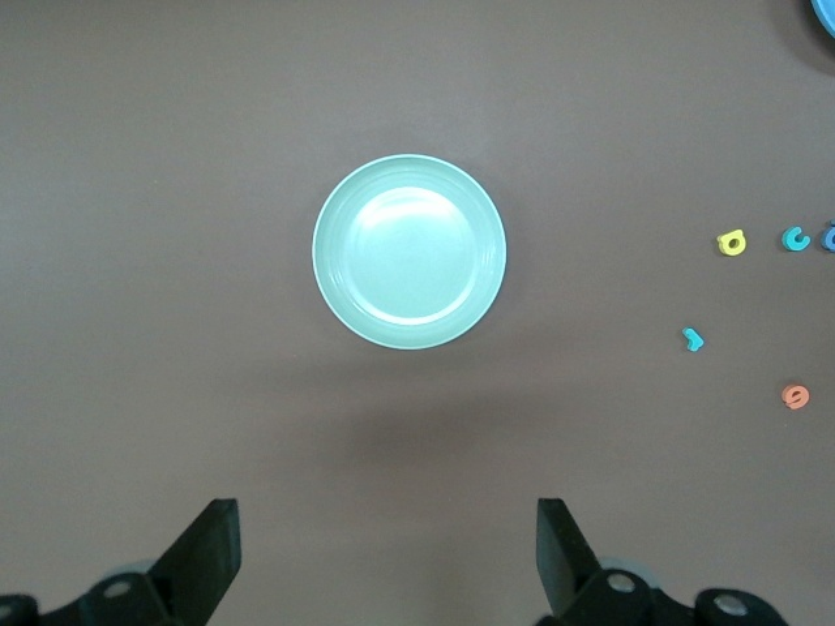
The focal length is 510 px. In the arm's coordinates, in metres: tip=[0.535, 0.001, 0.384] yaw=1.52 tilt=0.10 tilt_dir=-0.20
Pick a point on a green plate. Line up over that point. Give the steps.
Green plate: at (410, 253)
Where the gripper would land: (417, 311)
Error right in the picture ≈ -0.007 m
Error up in the picture ≈ 0.062 m
Picture right, in the arm's axes = (cos(yaw), sin(yaw)) = (cos(1.52), sin(1.52)) = (0.051, 0.999)
Picture up, in the arm's axes = (-sin(yaw), cos(yaw)) = (-0.999, 0.051)
Move = error right × picture right + error up × picture up = -0.007 × (0.051, 0.999) + 0.062 × (-0.999, 0.051) = (-0.062, -0.004) m
New position = tip + move = (0.535, 0.001) + (-0.062, -0.004) = (0.473, -0.003) m
Length of the move = √((-0.062)² + (-0.004)²) = 0.062 m
Already lined up (within 0.02 m)? 0.062 ≥ 0.02, so no
